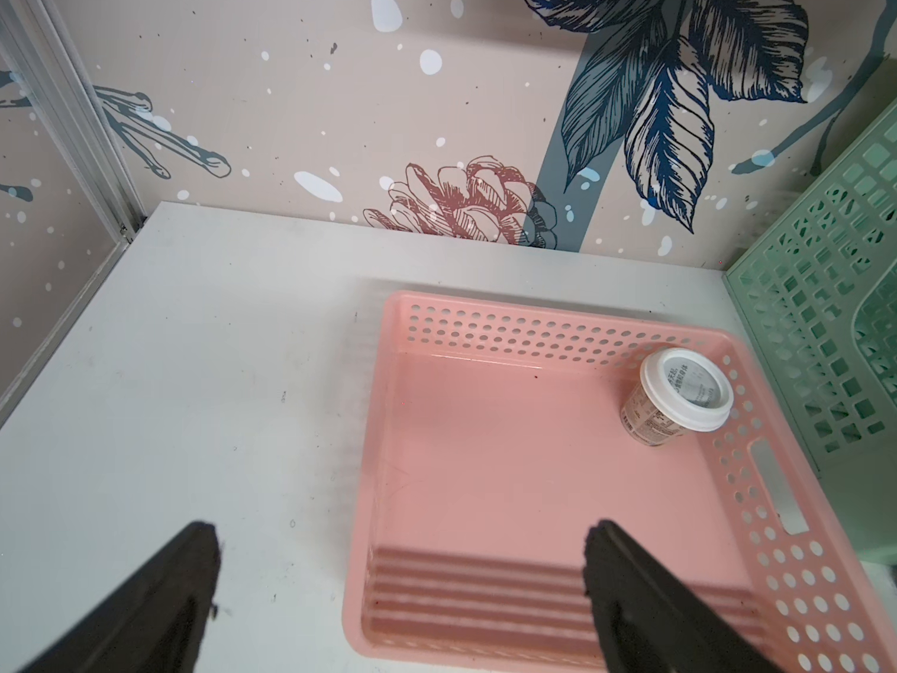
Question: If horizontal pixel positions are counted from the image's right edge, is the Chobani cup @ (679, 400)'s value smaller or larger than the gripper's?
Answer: smaller

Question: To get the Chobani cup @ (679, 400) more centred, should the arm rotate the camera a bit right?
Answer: yes

